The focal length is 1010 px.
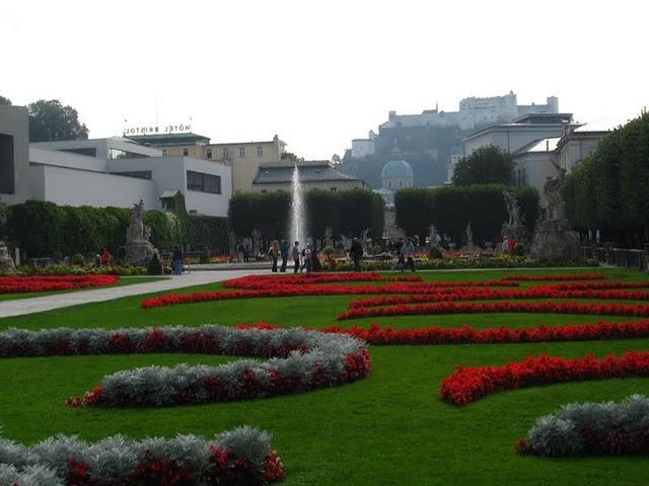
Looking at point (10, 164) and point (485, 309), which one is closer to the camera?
point (485, 309)

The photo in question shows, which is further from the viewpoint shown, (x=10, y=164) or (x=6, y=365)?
(x=10, y=164)

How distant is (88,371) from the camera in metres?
13.6

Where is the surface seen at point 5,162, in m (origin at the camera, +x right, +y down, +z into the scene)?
(-19.87, -5.02, 63.16)

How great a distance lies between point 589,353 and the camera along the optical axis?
13289mm

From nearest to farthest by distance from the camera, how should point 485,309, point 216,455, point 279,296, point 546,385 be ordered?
point 216,455, point 546,385, point 485,309, point 279,296

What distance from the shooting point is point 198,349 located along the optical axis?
15.1 metres

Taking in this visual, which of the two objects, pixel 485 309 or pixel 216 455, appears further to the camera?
pixel 485 309

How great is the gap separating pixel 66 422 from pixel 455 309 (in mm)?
12427

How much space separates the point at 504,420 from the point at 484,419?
188 millimetres

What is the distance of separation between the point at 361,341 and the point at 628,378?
349cm

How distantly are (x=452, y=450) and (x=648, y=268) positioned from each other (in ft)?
102

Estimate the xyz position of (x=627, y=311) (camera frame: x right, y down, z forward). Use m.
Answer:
(5.93, 1.34, 19.86)

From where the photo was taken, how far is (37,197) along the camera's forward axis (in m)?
65.8

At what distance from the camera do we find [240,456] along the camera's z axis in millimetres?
7332

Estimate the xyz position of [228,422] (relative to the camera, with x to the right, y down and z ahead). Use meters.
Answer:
(-0.91, 1.71, 9.64)

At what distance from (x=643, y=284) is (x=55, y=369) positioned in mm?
18985

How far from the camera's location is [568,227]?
49156 millimetres

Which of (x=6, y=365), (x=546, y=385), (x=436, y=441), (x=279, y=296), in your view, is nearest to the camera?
(x=436, y=441)

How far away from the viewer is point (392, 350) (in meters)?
14.9

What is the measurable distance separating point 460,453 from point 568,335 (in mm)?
7895

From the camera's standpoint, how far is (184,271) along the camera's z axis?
48938 mm

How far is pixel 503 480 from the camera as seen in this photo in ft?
24.1
